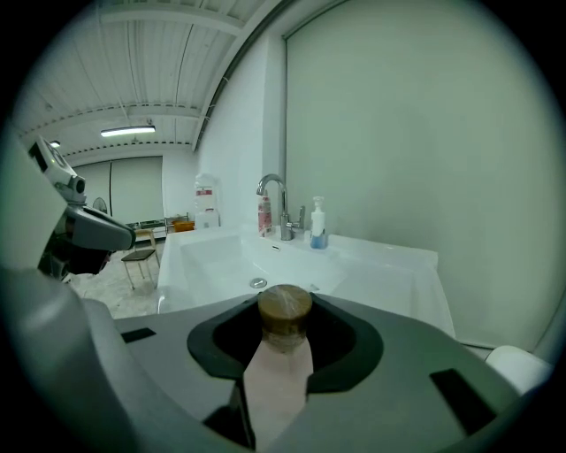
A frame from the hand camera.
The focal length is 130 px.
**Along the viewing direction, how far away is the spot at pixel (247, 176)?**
Maybe 86.8 centimeters.

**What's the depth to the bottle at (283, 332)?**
Close to 7.2 centimeters.

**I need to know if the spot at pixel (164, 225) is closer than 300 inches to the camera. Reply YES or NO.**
YES.

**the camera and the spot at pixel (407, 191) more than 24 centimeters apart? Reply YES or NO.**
YES.

